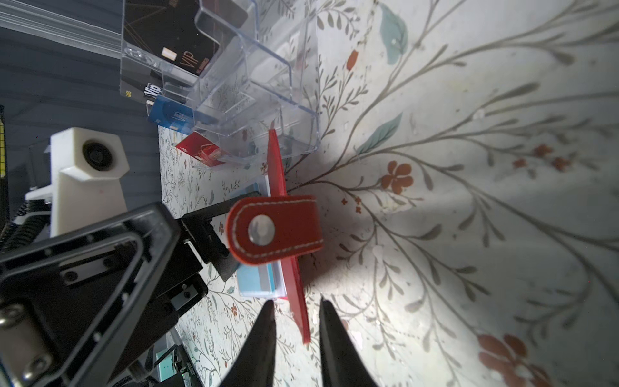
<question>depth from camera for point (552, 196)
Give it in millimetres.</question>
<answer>approx. 70 millimetres</answer>
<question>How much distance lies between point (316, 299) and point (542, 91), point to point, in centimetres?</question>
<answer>approx. 15.0 centimetres</answer>
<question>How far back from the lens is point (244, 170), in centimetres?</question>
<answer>approx. 23.3 centimetres</answer>
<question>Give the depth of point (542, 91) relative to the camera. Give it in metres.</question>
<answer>approx. 0.070 metres</answer>
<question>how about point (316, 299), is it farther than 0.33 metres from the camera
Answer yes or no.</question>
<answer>no</answer>
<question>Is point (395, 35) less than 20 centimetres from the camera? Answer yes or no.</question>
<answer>yes</answer>
